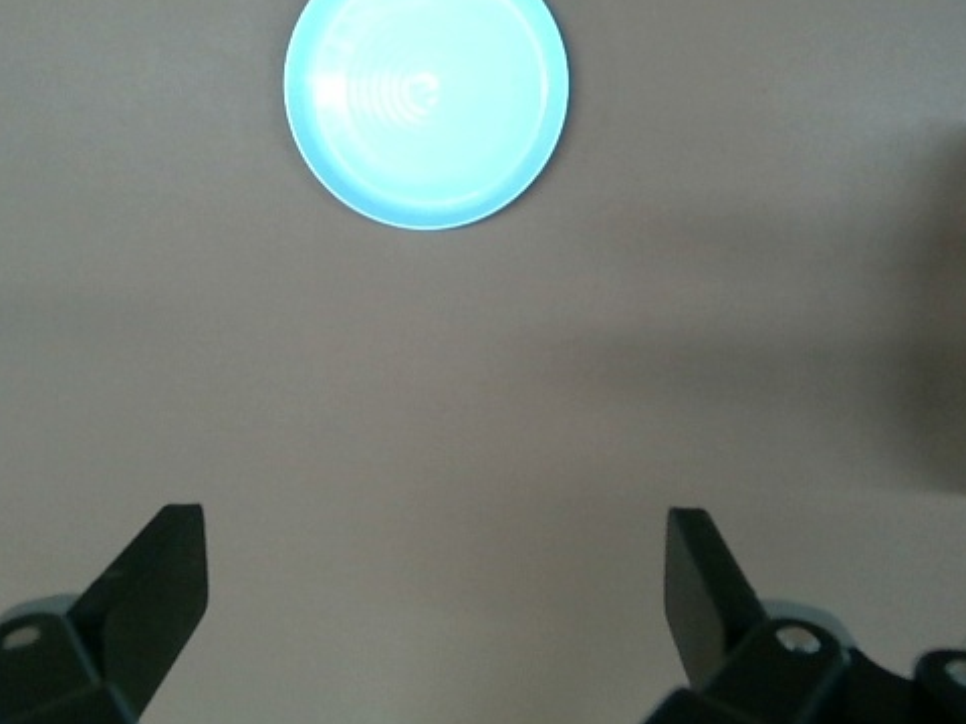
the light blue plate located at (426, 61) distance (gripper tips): 16 in.
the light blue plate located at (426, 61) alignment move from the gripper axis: 1 in to the left, 6 in up.
